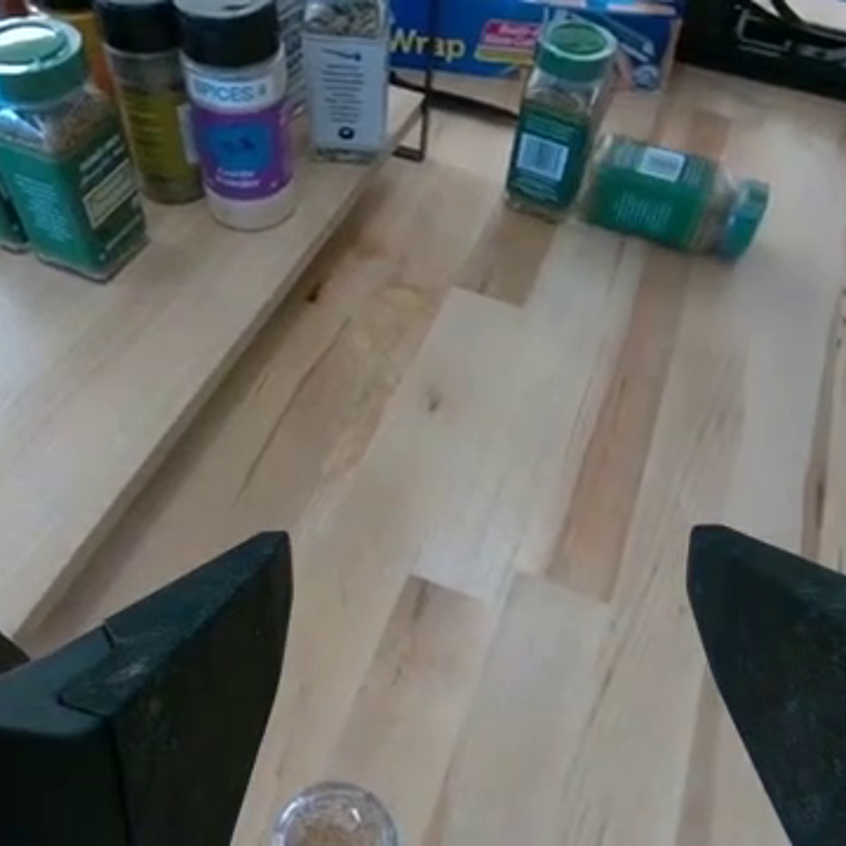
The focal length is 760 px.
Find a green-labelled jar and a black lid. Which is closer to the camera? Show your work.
Green-labelled jar: at (666, 196), depth ≈ 45.8 cm
Black lid: at (236, 36), depth ≈ 32.2 cm
Depths: 32.2 < 45.8
Closer to the camera: black lid
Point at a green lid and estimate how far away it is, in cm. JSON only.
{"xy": [27, 62], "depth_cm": 29.5}
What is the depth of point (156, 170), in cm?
39.3
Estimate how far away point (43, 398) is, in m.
0.332
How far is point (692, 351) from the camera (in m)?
0.428
